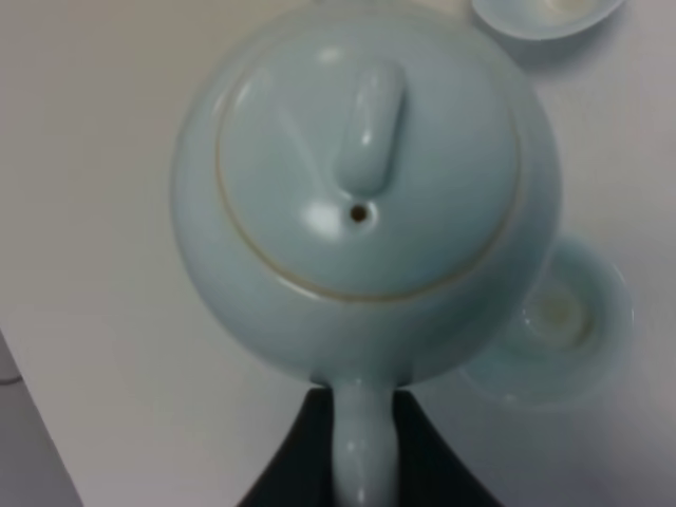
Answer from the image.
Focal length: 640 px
| measured depth of pixel (x=635, y=148) (millimeters) | 227 |
| estimated 3D distance, pixel (x=32, y=245) to the teapot @ (x=364, y=202) (millimeters) | 340 |
| distance camera to pixel (x=324, y=156) (millimeters) | 84 |
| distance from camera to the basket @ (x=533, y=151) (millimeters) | Basket not visible |
